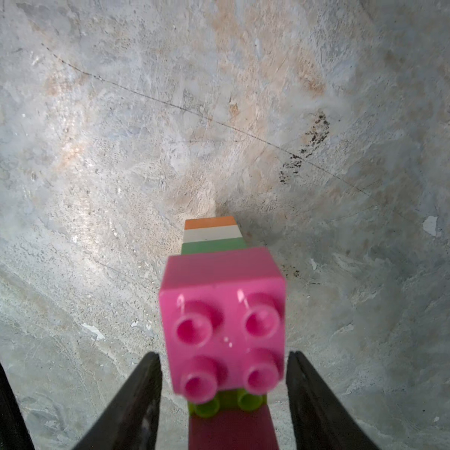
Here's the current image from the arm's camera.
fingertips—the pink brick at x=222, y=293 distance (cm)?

4.3

